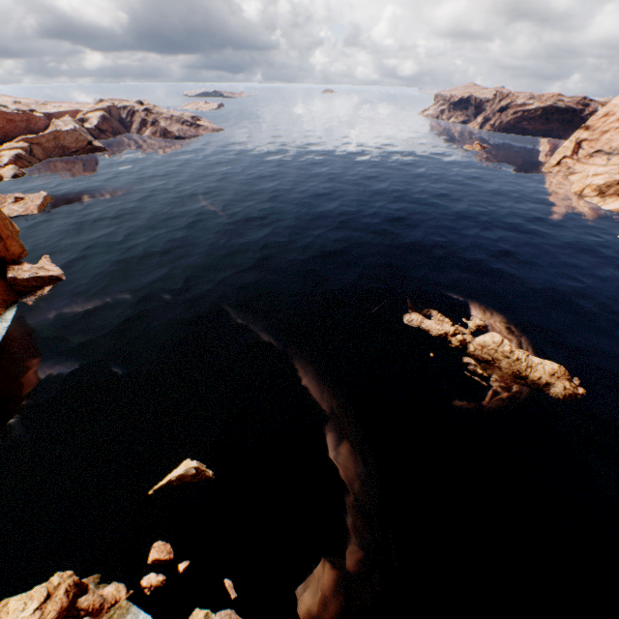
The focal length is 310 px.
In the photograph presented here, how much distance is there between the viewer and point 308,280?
43.8m

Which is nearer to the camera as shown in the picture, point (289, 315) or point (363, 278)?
point (289, 315)

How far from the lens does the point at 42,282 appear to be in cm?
4125

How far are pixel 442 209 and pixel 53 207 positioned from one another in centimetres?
8084

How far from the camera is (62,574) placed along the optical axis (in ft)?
57.2

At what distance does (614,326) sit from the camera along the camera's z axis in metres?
36.8

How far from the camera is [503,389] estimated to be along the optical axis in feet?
96.6

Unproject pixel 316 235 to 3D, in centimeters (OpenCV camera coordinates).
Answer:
(129, -1315, 5500)

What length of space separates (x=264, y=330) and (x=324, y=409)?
40.0 feet

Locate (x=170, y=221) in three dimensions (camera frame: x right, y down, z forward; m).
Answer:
(-26.37, -16.63, 58.81)

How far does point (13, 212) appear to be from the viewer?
6047 cm

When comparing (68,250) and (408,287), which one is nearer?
(408,287)

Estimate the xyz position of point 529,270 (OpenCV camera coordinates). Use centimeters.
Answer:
(3317, -590, 4666)

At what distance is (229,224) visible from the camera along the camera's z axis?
5803 centimetres

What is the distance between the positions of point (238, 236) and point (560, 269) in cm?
5152

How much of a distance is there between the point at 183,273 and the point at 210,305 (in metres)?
9.39

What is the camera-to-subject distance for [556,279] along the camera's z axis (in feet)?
147

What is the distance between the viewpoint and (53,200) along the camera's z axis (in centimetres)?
6669

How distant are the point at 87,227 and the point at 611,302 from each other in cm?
8268

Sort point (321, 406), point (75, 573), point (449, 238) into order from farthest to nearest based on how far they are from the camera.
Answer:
point (449, 238), point (321, 406), point (75, 573)

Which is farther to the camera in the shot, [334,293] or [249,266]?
[249,266]

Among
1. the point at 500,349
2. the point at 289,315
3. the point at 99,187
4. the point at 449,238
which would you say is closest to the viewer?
the point at 500,349

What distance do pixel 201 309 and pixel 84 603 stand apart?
26658 millimetres
